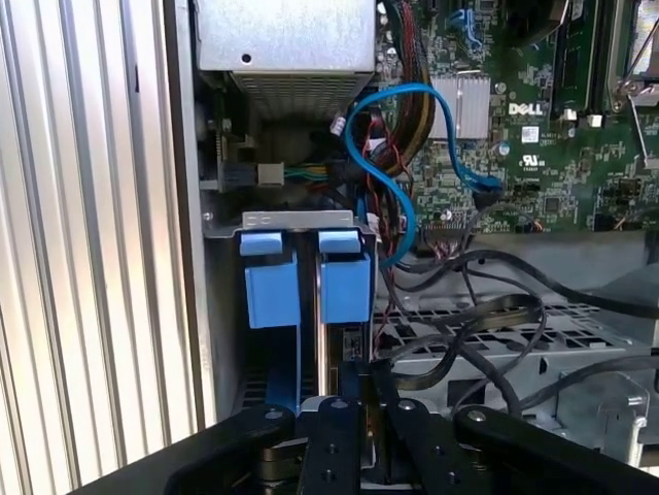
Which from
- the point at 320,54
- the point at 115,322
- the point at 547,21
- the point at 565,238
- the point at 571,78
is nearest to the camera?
the point at 320,54

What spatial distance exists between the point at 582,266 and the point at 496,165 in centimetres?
12.3

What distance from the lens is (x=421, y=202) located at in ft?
0.998

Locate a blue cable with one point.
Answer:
[409,219]

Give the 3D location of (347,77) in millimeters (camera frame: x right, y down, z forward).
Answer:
(7, -65, 152)

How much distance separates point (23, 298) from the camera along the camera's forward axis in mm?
303

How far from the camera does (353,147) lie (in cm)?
19.5

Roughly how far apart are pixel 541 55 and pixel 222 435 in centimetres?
32.4

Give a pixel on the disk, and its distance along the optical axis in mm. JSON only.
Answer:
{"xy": [342, 288], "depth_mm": 169}

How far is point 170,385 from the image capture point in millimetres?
327

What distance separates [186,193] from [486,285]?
26.6 cm

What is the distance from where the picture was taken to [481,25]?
28.2 cm

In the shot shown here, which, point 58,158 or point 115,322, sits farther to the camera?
point 115,322

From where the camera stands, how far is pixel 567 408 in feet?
0.803

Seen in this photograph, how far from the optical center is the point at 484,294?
1.078ft

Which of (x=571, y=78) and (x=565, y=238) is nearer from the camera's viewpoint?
(x=571, y=78)

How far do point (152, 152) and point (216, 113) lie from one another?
154mm

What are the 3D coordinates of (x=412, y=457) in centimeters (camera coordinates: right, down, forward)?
(1.7, 4.1, 8.1)

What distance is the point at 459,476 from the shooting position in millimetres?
73
